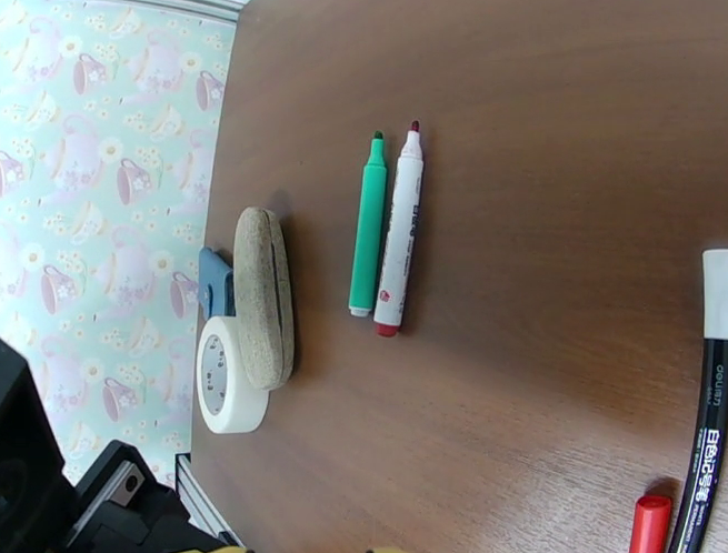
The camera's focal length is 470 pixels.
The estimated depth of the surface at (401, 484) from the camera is 26.8 cm.
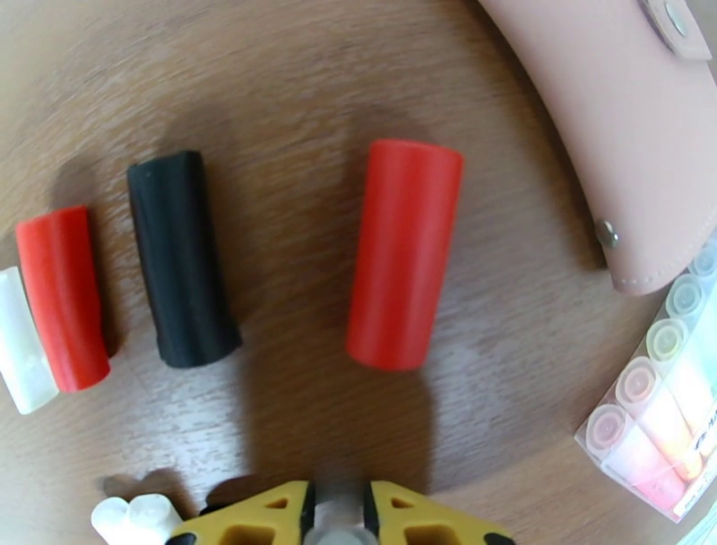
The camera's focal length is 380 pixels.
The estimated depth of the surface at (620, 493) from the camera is 11.0 cm.
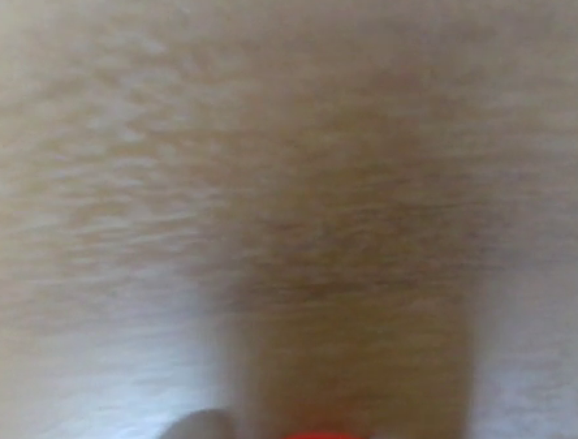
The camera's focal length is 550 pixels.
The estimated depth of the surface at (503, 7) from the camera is 8.6 cm.
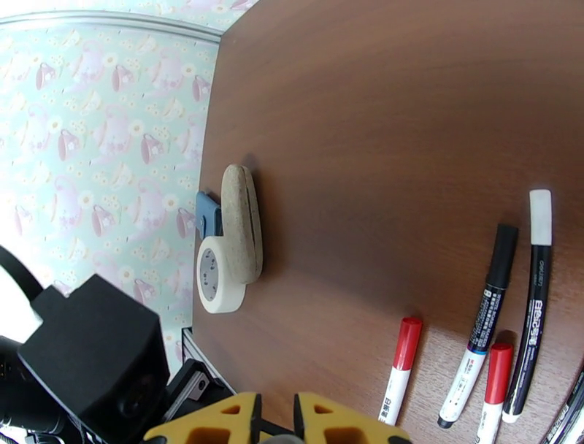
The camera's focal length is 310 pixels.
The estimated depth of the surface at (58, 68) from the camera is 42.7 cm.
